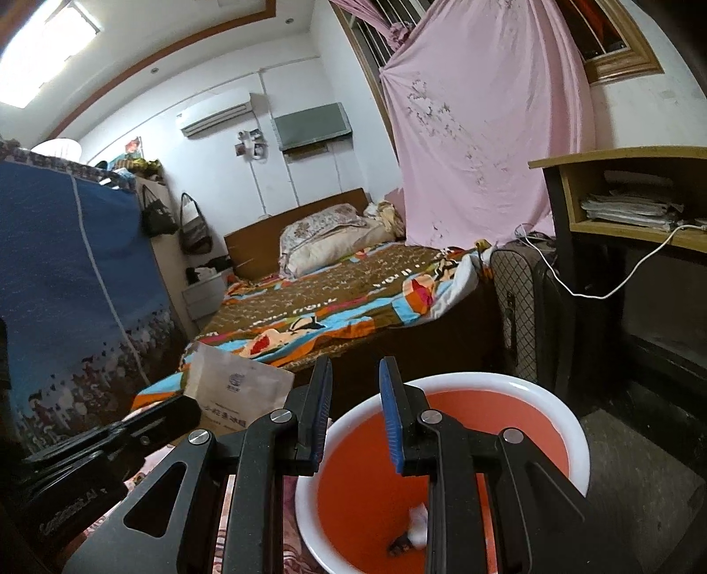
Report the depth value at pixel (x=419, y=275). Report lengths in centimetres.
Roughly 102.6 cm.
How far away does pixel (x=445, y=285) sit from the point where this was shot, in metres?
Roughly 0.725 m from the viewpoint.
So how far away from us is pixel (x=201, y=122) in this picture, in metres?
It's about 1.994 m away.
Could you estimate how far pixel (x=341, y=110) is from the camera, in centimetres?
Around 228.3 cm.
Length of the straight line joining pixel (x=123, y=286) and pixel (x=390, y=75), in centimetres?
That's roughly 205.0 cm.
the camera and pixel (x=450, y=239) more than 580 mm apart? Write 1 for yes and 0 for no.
1
